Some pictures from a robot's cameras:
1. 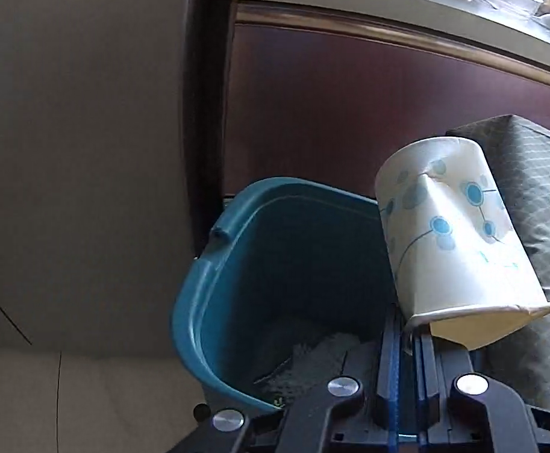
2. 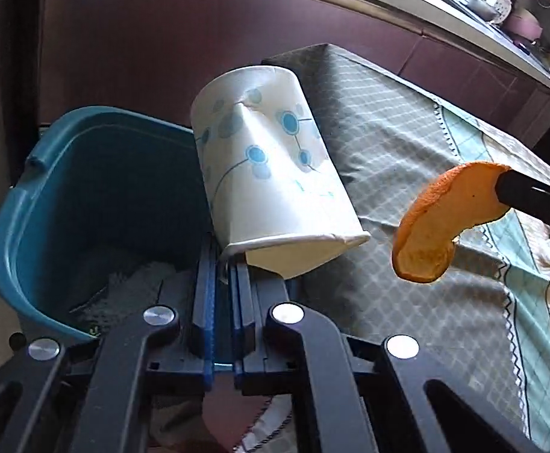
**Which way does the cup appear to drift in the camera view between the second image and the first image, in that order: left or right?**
right

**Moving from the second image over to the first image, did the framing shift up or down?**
up

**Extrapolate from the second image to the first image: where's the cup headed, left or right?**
right

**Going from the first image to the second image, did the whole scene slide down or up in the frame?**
up

